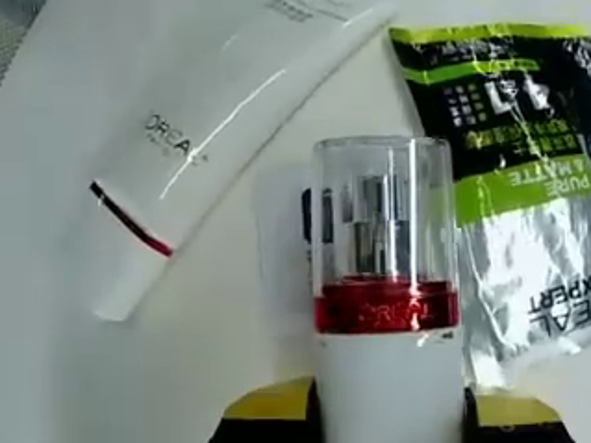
Can you see whether point 569,34 or the white pump bottle at 384,379 is farther from the camera? point 569,34
Estimate how far from the lens point 558,343 is. In cm, please. Digits only. 12.6
Could you tell me how far apart the white pump bottle at 384,379 and point 456,241 really are in cm? Digits only. 7.5
Depth to point 117,314, please. In cm, please. Digits only. 14.4
